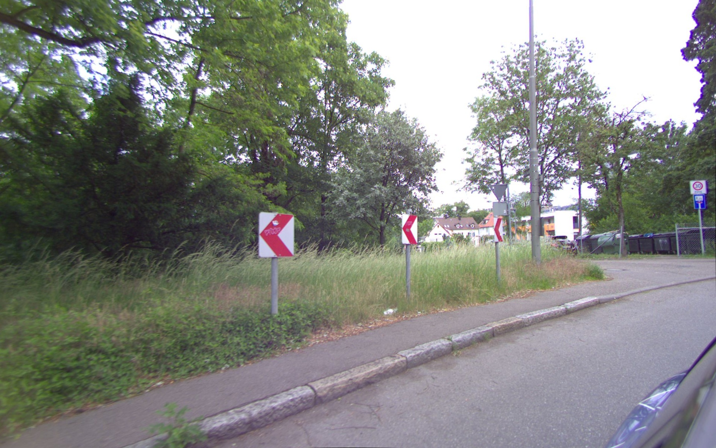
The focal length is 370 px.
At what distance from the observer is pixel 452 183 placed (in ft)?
129

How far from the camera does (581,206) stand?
37669 mm

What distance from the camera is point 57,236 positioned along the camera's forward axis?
715cm

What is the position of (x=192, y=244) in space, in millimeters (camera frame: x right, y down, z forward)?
(-4581, 674, 10526)

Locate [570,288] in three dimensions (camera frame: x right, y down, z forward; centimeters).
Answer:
(458, 140, 780)

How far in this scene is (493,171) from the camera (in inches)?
1497

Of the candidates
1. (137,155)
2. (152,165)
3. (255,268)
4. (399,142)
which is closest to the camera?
(255,268)

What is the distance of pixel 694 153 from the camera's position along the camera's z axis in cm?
2209

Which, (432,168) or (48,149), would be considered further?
(432,168)

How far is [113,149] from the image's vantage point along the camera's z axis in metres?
8.76

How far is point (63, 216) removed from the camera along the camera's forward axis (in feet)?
23.0

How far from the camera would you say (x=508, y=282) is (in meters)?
8.18

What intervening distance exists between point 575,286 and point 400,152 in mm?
8633

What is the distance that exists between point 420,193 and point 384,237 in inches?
1813

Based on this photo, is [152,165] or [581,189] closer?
[152,165]

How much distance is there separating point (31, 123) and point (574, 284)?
12336 millimetres

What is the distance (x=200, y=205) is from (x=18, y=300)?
12.6 feet

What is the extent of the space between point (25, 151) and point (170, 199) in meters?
3.40

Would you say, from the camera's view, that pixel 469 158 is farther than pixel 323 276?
Yes

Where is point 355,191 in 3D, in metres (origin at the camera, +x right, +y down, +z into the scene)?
(0.10, -1.03, 14.16)

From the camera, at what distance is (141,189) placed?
7.61 metres

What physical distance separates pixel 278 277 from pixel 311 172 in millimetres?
11451

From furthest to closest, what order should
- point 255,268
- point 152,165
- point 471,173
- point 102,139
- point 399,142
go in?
point 471,173, point 399,142, point 102,139, point 152,165, point 255,268
